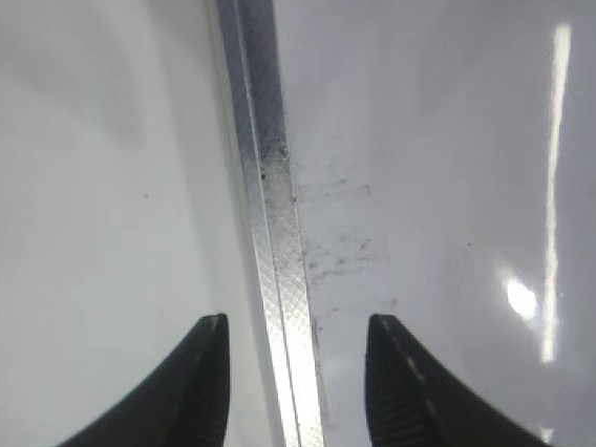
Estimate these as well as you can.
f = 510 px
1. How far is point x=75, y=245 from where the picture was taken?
About 16.1 cm.
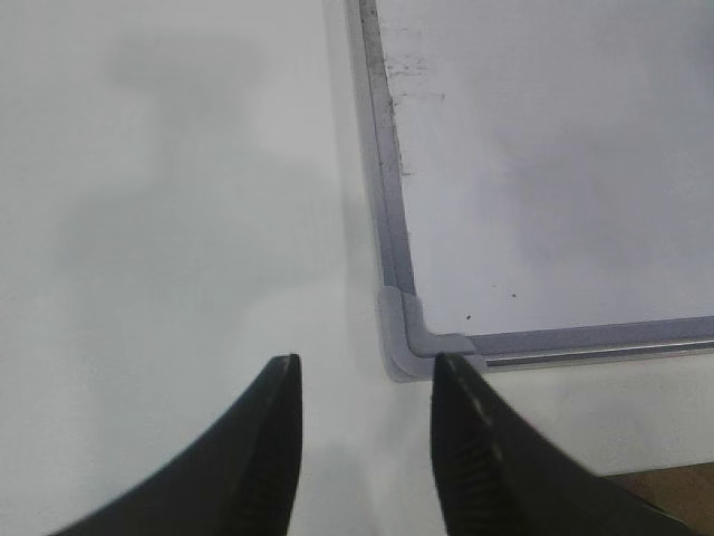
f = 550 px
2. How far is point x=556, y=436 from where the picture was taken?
About 27.6 cm.
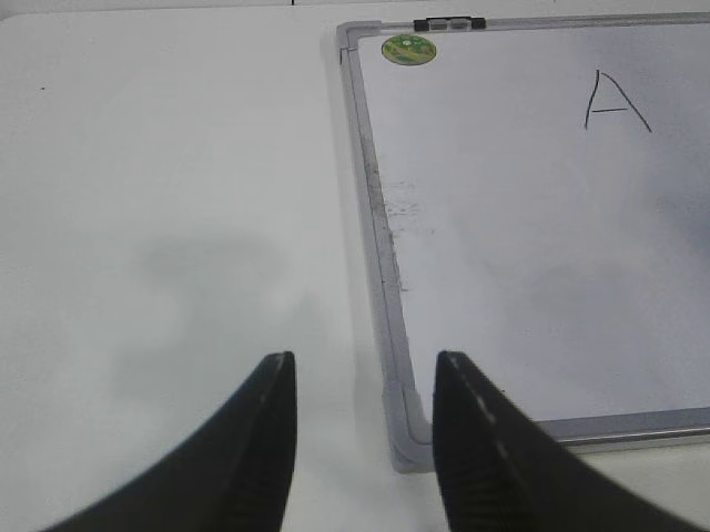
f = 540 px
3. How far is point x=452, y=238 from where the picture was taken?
About 39.2 cm.
